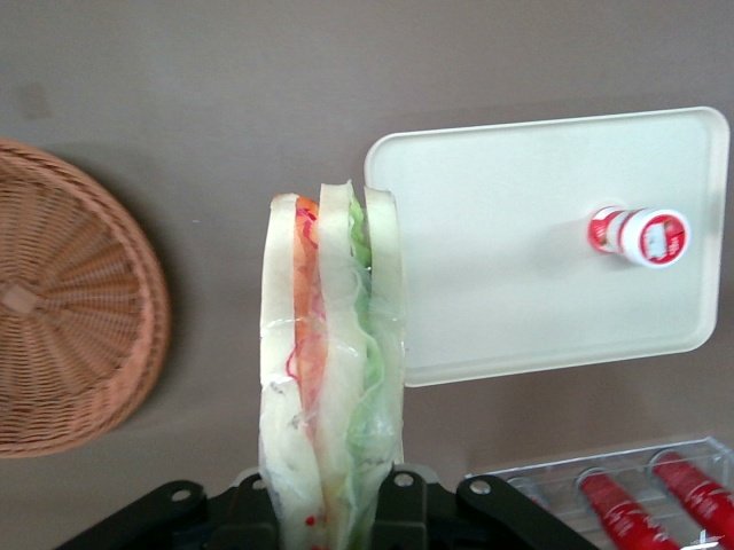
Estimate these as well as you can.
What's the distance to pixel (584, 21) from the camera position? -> 42.9 centimetres
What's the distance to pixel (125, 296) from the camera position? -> 43.5 centimetres
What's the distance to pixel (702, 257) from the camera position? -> 48.8 centimetres
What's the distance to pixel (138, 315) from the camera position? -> 44.0 centimetres
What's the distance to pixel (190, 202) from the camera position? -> 43.5 centimetres
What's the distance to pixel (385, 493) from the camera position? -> 10.8 centimetres
